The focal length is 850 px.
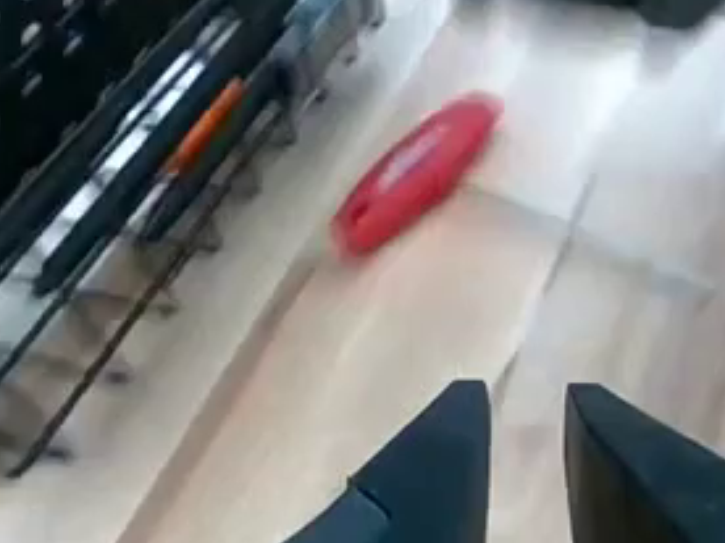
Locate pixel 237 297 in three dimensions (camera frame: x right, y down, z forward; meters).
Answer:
(-0.042, 0.009, 0.297)

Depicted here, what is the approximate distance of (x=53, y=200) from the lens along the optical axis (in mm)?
323

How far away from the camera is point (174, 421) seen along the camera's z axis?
26.8 cm

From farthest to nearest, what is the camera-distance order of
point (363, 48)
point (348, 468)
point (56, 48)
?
point (363, 48) > point (56, 48) > point (348, 468)

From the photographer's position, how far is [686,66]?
301mm

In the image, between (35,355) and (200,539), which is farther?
(35,355)

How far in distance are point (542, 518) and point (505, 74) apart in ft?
0.63

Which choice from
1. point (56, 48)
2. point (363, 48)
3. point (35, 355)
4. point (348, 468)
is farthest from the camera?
point (363, 48)

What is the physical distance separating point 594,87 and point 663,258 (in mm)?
93

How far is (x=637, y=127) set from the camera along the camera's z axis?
28.7 centimetres

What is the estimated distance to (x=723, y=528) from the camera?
0.06 m

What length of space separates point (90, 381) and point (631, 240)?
0.578 ft

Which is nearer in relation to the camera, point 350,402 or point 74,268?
point 350,402

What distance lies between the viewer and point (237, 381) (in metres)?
0.27

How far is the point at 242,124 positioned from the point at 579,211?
13.1 centimetres

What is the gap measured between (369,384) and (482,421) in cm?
16.2

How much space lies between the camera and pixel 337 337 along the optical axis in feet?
0.88

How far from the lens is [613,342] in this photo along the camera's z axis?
0.23 meters

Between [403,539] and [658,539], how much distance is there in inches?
0.84

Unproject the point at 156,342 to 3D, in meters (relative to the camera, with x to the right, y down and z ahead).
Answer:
(-0.069, 0.024, 0.296)

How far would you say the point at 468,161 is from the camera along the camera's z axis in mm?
299

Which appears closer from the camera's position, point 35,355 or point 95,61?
point 35,355

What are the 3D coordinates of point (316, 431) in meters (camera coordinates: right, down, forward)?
(-0.012, 0.046, 0.245)
